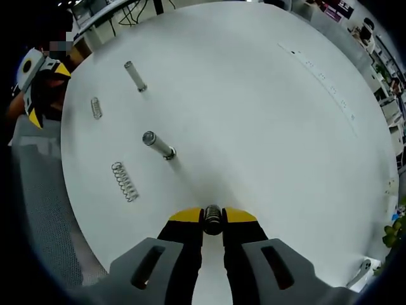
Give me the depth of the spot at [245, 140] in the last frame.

It's 15.7 cm away.

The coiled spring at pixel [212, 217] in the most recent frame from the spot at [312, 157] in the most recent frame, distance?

15.9 cm

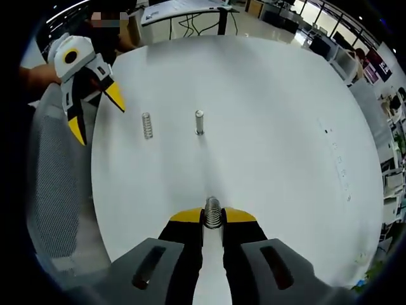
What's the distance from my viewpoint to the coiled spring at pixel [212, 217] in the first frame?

10.4 cm.

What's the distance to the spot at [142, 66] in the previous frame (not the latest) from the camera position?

About 19.9 cm.

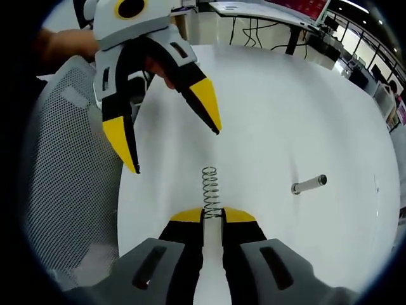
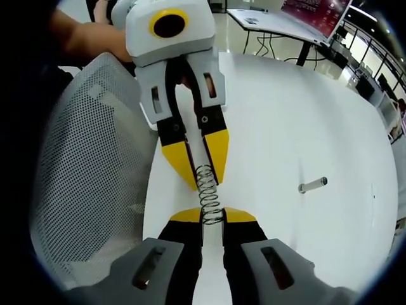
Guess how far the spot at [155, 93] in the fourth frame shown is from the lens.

About 11.0 cm.

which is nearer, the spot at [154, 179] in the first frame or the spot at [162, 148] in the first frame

The spot at [162, 148] in the first frame is closer.

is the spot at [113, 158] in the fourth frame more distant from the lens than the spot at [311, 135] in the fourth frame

No.

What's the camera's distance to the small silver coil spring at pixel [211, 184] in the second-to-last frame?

15.6 cm from the camera.

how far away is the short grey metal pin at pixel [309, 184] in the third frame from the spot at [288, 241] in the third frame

Around 8.0 cm, point to point.

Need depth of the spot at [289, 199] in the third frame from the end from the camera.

The spot at [289, 199] in the third frame from the end sits about 20.2 cm away.

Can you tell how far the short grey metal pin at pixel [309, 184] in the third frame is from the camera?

Roughly 11.6 cm from the viewpoint.

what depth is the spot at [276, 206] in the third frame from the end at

It's roughly 19.8 cm from the lens.

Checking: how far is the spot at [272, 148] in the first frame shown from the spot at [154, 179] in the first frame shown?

That's roughly 14.8 cm.

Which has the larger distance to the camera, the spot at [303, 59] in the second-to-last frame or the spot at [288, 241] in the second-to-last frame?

I'd go with the spot at [303, 59] in the second-to-last frame.

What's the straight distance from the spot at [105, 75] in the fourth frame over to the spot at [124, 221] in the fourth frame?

My estimate is 24.9 cm.

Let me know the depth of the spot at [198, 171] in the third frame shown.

Maybe 16.6 cm.

